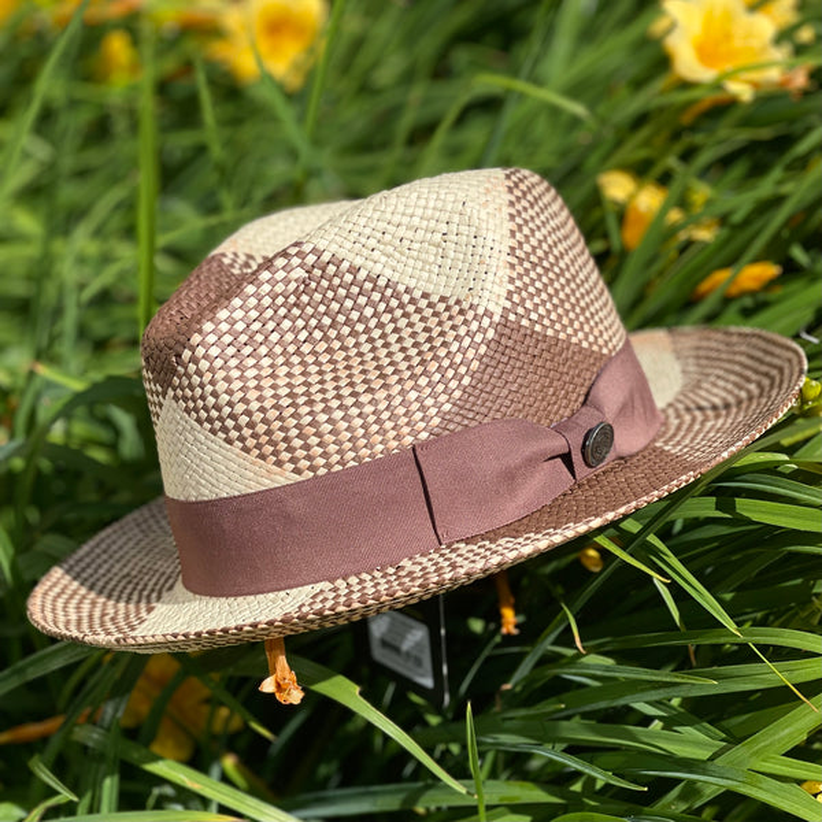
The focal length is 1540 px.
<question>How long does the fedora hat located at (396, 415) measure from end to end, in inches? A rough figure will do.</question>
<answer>Estimated 12 in.</answer>
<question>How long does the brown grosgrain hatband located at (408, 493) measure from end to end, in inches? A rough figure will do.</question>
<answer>Estimated 7 in.</answer>
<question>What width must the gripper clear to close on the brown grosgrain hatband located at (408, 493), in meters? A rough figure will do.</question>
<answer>Somewhere near 0.04 m.</answer>
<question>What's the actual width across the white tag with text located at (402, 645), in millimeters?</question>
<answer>I'd say 24 mm.</answer>
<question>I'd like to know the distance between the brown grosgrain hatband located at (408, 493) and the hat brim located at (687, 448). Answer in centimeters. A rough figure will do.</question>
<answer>They're about 12 cm apart.</answer>
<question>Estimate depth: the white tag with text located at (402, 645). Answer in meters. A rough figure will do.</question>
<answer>Roughly 0.65 m.</answer>
